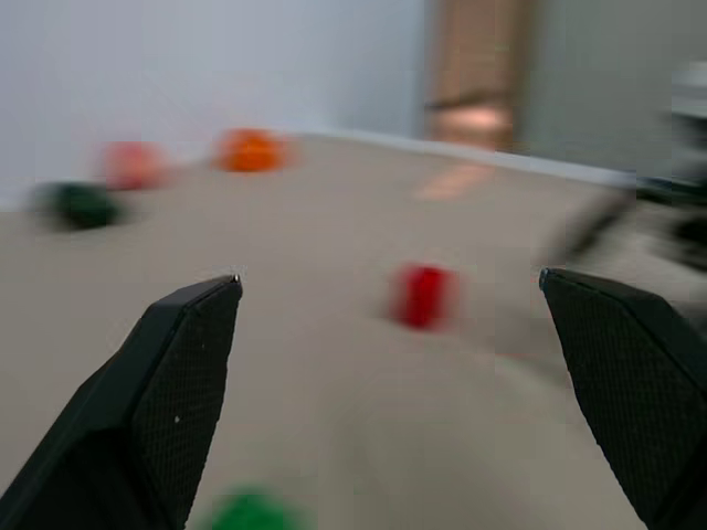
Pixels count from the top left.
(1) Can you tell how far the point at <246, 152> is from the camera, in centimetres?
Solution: 79.9 centimetres
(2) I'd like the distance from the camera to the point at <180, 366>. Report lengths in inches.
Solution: 2.7 inches
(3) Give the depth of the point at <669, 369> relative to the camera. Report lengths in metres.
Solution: 0.063 metres
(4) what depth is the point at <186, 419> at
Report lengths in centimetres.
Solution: 7.0 centimetres
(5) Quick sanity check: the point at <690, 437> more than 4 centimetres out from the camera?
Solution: Yes
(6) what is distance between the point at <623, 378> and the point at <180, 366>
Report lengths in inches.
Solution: 2.9 inches
